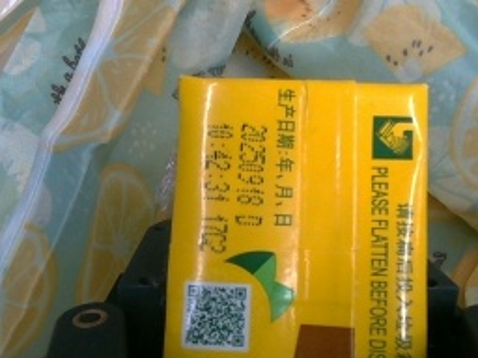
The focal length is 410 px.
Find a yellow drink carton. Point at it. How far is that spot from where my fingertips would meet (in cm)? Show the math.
Where the fingertips would meet: pixel (268, 250), depth ~ 11.4 cm
Yellow drink carton: pixel (286, 243), depth ~ 5.2 cm
Ahead = object depth - fingertip depth = 5.2 - 11.4 = -6.2 cm
Right of the fingertips ~ -0.3 cm
Down from the fingertips ~ -0.5 cm
Distance = sqrt(ahead**2 + right**2 + down**2) = sqrt((-6.2)**2 + (-0.3)**2 + (-0.5)**2) = 6.2 cm
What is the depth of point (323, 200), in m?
0.053
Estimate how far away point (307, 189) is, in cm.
5.3
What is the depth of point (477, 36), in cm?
12.2
